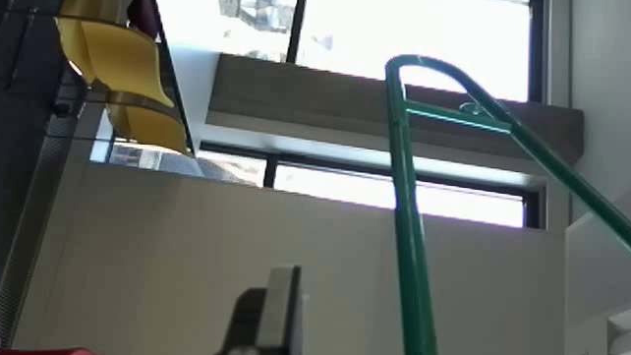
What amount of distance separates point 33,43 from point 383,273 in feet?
6.716

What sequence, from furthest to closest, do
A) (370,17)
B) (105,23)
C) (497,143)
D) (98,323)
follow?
(370,17) → (497,143) → (98,323) → (105,23)

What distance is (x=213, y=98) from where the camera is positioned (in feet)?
12.788

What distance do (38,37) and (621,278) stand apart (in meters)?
2.709

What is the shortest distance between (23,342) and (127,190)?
3.068 ft

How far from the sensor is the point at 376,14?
4638mm

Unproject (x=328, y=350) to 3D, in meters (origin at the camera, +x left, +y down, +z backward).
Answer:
(-0.070, 0.894, -3.429)

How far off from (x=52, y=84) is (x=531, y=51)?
9.737ft

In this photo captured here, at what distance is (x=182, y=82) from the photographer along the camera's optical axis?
2.935m

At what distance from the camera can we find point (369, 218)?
12.083 feet

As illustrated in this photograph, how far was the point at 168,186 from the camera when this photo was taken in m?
3.735

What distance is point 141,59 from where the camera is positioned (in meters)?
2.397

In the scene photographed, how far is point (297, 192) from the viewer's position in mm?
3738

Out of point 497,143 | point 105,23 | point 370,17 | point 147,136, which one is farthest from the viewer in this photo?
point 370,17

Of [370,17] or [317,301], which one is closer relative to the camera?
[317,301]

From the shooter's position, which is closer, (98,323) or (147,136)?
(147,136)

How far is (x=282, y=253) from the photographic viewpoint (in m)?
3.608

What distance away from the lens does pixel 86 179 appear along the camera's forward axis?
12.239 ft

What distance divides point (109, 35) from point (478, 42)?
9.498 ft

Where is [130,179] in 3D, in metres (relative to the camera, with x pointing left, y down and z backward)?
(1.015, 0.014, -3.741)

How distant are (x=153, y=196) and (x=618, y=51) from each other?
2571 mm

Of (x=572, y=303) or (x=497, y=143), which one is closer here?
(x=572, y=303)

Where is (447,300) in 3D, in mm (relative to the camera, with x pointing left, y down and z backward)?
(-704, 654, -3521)
